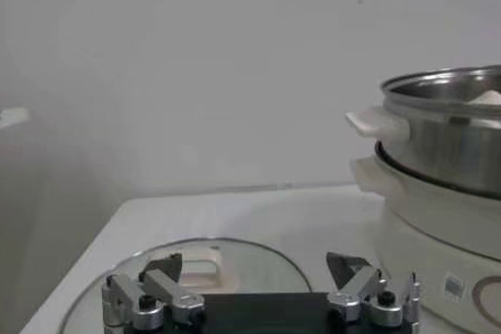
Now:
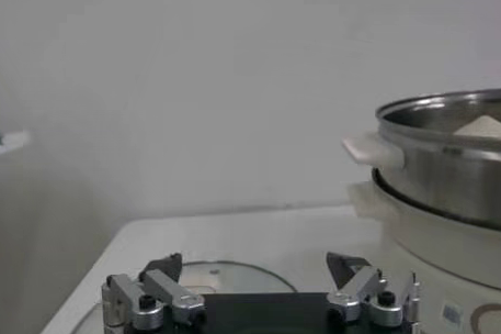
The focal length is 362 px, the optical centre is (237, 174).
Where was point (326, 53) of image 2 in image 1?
[329, 28]
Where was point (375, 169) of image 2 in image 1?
[378, 143]
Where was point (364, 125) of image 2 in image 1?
[368, 100]
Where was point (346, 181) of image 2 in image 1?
[349, 157]
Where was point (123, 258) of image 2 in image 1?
[122, 238]
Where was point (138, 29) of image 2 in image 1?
[137, 2]
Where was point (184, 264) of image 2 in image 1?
[184, 245]
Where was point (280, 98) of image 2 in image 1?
[281, 75]
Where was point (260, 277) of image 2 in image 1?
[262, 255]
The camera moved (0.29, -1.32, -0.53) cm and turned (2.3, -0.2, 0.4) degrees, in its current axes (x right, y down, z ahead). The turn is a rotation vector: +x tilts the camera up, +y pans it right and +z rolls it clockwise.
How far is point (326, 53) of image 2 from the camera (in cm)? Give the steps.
Same point in image 1: (329, 28)
Lens distortion: small
Corrected for the turn = (329, 28) rotated by (-2.3, 0.2, -0.4) degrees = (328, 44)
Shift in y = 44 - 53 = -9 px, too small to triangulate
Depth ~ 62.2 cm
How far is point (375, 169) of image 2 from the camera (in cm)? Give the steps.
Same point in image 1: (378, 143)
Lens distortion: small
Corrected for the turn = (378, 143) rotated by (-2.3, 0.2, -0.4) degrees = (379, 157)
Shift in y = 157 - 169 = -12 px
Pixels from centre = 157 - 174 = -17 px
Depth = (focal length * move down - pixels from centre * move ahead) / shift = (362 * (-1.32) - (-17) * (-0.53)) / (-12) = (-477.84 - 9.01) / (-12) = -486.85 / (-12) = 40.6 cm
